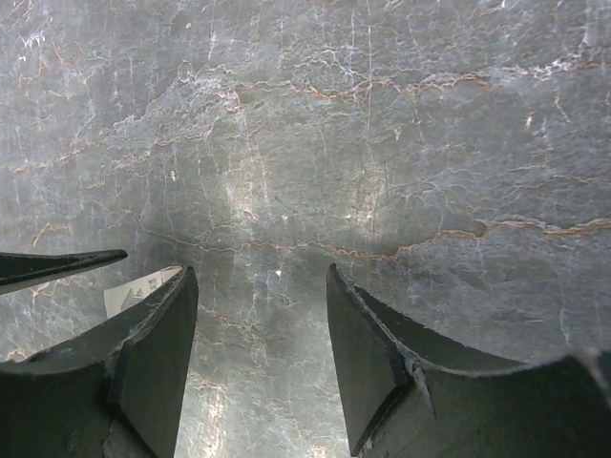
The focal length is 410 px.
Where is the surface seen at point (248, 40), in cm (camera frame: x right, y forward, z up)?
(-2.5, 17.9, 8.3)

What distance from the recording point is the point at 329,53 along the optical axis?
0.160m

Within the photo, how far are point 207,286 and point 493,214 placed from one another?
0.432 feet

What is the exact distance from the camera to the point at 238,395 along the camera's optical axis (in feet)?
0.650

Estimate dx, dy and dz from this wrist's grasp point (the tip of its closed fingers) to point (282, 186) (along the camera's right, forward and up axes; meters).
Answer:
(0.006, 0.028, 0.035)

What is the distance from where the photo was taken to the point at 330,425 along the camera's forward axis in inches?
6.78

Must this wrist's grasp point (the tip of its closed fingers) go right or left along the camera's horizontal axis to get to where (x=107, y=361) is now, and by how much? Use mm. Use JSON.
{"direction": "left", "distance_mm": 17}

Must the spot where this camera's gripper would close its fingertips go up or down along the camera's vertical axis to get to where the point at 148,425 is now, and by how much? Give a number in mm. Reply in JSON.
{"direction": "down", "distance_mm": 24}

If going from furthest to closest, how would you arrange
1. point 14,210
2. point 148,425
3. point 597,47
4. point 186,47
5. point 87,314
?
1. point 14,210
2. point 87,314
3. point 186,47
4. point 597,47
5. point 148,425

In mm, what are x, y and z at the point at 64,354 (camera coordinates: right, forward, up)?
(-43, 70, -23)

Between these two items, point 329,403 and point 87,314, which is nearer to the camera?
point 329,403

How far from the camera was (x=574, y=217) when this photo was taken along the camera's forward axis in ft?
0.412

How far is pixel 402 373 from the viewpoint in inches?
2.78

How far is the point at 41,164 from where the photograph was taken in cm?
28.2

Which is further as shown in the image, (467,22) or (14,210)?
(14,210)

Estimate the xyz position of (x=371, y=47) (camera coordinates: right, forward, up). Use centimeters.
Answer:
(2.3, 15.2, 6.6)

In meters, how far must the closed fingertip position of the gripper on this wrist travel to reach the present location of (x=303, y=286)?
0.031

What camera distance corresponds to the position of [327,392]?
172 mm

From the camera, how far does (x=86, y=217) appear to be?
25.6cm

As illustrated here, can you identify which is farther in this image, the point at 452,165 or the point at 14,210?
the point at 14,210

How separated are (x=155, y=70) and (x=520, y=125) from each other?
17.4 cm

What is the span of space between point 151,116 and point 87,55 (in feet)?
0.245

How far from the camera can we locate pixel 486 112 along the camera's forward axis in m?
0.135

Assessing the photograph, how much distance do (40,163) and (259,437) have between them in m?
0.243

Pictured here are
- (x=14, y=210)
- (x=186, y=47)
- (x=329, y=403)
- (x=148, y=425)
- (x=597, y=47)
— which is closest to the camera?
(x=148, y=425)

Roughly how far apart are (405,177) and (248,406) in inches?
5.08

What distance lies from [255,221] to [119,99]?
11.9 cm
